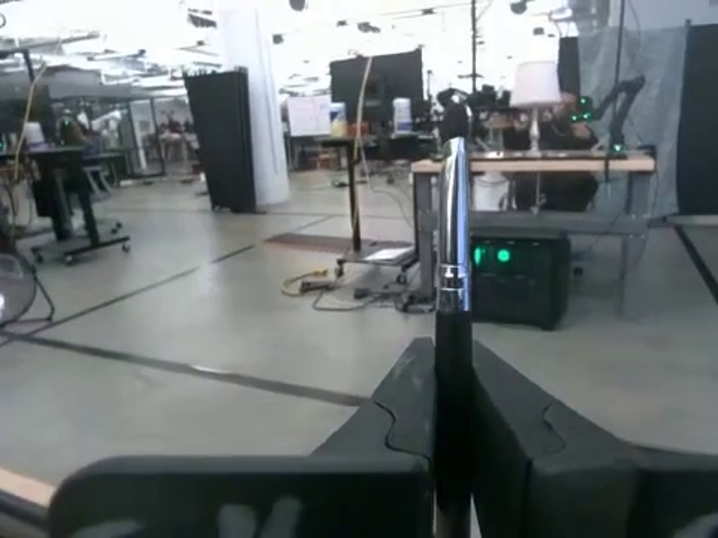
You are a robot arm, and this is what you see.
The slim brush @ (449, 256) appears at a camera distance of 10 centimeters.
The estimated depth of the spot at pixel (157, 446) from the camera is 180 centimeters.
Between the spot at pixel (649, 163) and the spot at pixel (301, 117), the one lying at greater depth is the spot at pixel (301, 117).
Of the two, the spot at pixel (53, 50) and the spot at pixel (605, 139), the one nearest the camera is the spot at pixel (605, 139).
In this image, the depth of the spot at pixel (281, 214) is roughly 555 centimeters.
